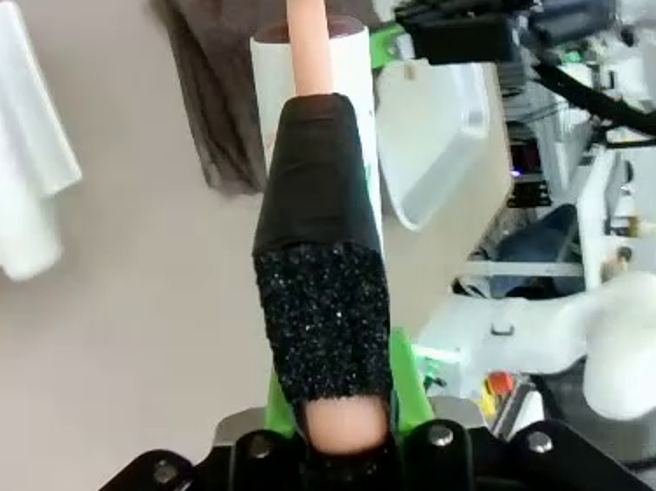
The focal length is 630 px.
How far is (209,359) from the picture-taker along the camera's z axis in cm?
44.0

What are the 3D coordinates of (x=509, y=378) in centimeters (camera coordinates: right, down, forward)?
(33.7, 25.1, 112.8)

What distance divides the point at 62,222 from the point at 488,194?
26.93 inches

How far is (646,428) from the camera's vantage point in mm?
3274

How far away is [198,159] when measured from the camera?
426 mm

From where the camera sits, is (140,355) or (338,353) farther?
(140,355)

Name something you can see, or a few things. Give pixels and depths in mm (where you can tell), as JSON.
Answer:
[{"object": "white roll", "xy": [338, 84]}, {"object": "handle", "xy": [321, 285], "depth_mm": 96}]

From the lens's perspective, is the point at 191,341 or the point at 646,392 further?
the point at 646,392

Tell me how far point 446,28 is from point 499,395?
906 millimetres

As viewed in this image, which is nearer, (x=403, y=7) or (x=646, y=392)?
(x=403, y=7)

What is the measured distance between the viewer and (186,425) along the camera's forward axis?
1.386 feet

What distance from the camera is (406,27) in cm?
36.9

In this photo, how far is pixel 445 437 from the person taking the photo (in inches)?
4.34

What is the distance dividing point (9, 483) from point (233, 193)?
25.3cm

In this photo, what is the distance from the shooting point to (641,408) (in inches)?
29.50

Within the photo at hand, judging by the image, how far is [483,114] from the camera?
2.718 feet

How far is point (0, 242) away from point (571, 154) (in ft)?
6.842

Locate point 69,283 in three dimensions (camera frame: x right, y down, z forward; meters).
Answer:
(-0.149, 0.023, 0.344)
